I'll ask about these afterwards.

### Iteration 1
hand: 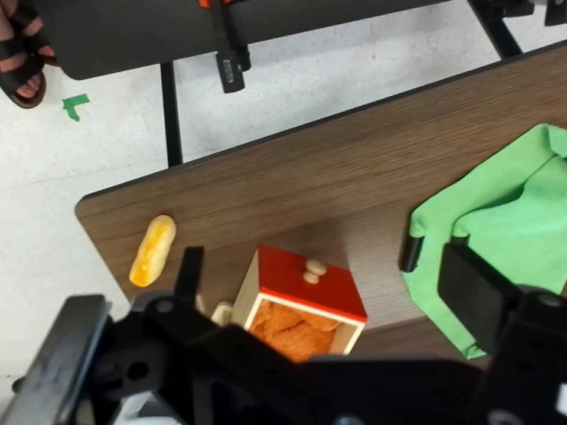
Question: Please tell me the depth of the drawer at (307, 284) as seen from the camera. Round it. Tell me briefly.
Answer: 46cm from the camera.

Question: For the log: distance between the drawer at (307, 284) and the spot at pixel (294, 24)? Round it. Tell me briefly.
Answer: About 26cm apart.

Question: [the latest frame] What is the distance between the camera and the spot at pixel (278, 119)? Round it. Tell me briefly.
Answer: 125cm, roughly.

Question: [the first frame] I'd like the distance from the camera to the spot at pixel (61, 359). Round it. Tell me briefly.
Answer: Close to 9cm.


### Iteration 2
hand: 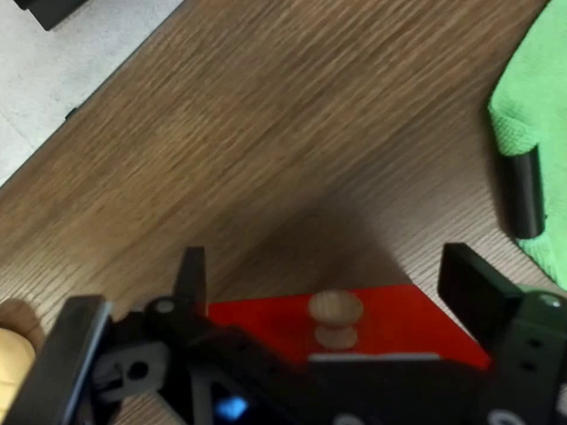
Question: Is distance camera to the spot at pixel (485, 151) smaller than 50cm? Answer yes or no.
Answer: Yes.

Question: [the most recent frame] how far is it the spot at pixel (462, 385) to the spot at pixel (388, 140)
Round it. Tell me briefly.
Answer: Approximately 15cm.


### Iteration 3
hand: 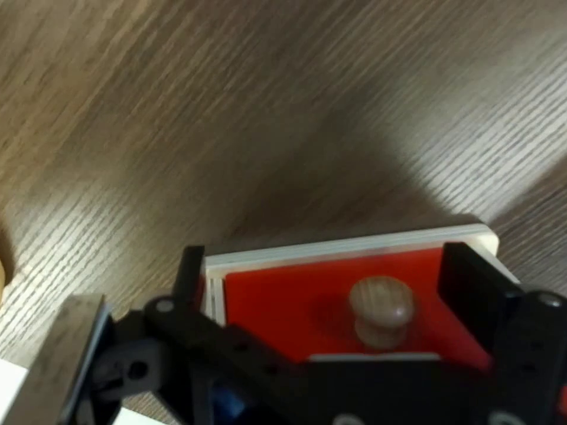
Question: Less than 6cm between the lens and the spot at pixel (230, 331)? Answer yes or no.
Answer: No.

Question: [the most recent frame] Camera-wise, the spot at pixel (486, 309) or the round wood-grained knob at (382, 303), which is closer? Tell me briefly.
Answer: The spot at pixel (486, 309) is nearer the lens.

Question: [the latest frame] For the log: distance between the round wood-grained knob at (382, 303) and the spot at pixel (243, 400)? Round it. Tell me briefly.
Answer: Around 9cm.

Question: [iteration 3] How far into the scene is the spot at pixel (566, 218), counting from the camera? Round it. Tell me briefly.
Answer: Depth: 22cm.

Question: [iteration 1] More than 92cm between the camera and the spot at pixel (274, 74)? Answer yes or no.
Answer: Yes.

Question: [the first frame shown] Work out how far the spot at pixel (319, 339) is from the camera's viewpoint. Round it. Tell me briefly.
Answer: Around 52cm.

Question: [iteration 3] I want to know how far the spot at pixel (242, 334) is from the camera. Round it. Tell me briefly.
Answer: It's 9cm away.

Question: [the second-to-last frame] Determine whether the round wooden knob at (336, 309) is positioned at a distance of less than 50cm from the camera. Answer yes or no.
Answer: Yes.

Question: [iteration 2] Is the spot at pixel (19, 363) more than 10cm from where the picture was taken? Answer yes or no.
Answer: Yes.

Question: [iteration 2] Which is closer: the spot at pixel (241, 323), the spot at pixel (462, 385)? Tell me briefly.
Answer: Should be the spot at pixel (462, 385).

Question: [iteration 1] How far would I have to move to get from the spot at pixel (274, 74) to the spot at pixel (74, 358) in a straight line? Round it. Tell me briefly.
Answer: Around 117cm.

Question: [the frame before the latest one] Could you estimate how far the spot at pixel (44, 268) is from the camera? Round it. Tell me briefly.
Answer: About 21cm from the camera.

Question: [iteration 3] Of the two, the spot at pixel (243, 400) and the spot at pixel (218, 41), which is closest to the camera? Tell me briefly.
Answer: The nearer one is the spot at pixel (243, 400).

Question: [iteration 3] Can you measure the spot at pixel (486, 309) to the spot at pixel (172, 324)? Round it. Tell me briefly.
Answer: Around 9cm.

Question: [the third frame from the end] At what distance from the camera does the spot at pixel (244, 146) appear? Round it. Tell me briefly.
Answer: Looks like 45cm.

